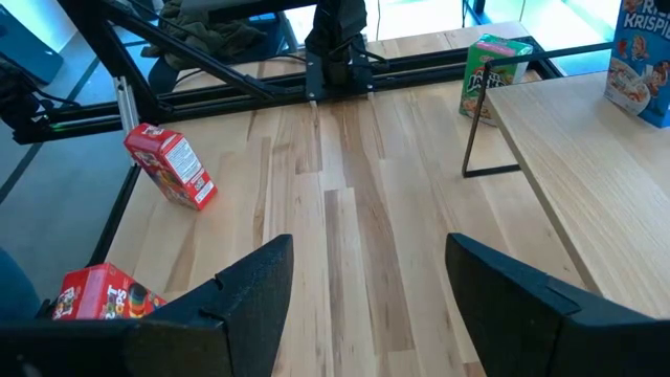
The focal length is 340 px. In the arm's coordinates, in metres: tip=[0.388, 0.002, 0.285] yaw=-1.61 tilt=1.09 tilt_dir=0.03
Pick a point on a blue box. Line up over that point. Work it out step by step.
Blue box: at (639, 57)
Where the gripper would land: below the picture
Offset right in the picture ≈ 0.246 m
Offset up in the picture ≈ 0.231 m
Picture right, in the arm's axes = (cos(yaw), sin(yaw)) = (cos(-1.61), sin(-1.61)) = (-0.039, -0.999)
Picture up, in the arm's axes = (-sin(yaw), cos(yaw)) = (0.999, -0.039)
Move = offset right × picture right + offset up × picture up = 0.246 × (-0.039, -0.999) + 0.231 × (0.999, -0.039) = (0.221, -0.255) m
New position = tip + move = (0.388, 0.002) + (0.221, -0.255) = (0.609, -0.253) m
Length of the move = √(0.221² + (-0.255)²) = 0.337 m
Lined up already (within 0.02 m)? 0.337 ≥ 0.02, so no
